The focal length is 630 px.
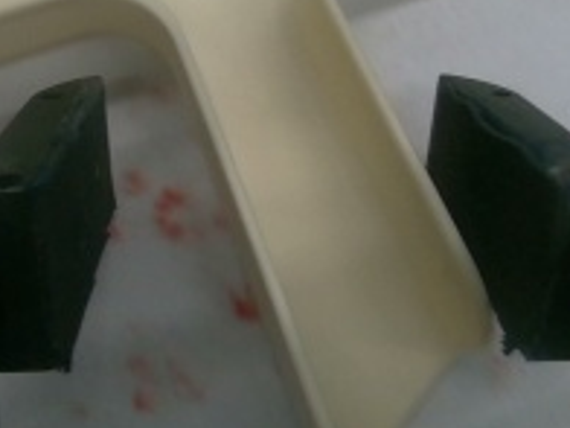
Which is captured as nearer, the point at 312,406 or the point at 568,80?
the point at 312,406

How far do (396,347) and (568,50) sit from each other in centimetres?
6.4

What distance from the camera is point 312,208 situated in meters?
0.109

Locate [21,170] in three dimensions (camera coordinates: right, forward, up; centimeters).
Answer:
(-3.0, 7.1, 0.5)

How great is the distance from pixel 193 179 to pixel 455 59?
5.3cm

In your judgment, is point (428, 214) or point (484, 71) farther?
point (484, 71)

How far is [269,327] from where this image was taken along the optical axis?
103 mm

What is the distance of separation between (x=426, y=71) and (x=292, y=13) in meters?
0.027

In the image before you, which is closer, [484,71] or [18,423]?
[18,423]

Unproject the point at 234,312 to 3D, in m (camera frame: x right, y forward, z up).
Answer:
(-0.008, 0.103, -0.016)

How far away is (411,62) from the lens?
0.380ft

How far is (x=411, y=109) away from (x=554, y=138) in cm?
3.5

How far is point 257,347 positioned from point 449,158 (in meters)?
0.042

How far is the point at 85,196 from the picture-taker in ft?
0.276

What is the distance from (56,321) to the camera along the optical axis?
0.073 m

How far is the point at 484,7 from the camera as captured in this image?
120mm

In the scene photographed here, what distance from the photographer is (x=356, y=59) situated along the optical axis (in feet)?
0.362

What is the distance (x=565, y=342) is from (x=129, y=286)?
6.3 centimetres

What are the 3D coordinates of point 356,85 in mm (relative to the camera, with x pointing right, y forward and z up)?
(13, 113, 23)

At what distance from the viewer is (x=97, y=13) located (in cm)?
10.4

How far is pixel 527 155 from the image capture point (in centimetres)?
7.9
